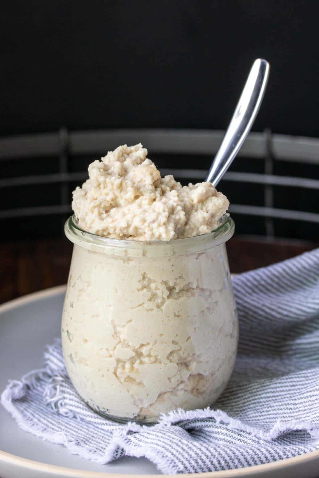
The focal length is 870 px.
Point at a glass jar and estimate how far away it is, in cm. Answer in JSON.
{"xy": [149, 322], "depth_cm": 35.7}
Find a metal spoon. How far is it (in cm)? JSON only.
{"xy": [240, 120], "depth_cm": 41.0}
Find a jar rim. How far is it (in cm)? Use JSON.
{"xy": [149, 244], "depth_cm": 34.7}
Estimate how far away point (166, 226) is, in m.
0.343
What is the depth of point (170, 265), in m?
0.355
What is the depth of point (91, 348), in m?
0.370
